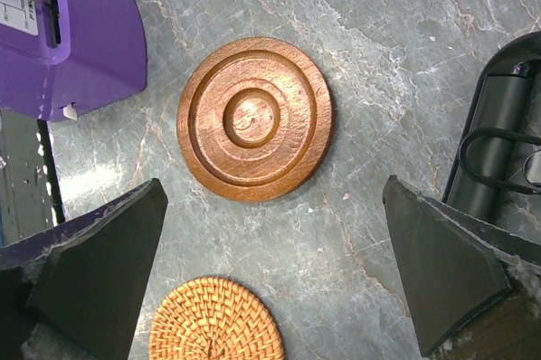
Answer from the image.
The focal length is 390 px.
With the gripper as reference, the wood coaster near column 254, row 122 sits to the left.
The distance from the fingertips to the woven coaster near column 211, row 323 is 152 millimeters.
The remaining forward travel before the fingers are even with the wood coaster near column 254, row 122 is 95 millimeters.
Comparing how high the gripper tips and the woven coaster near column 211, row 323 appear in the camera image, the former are higher.
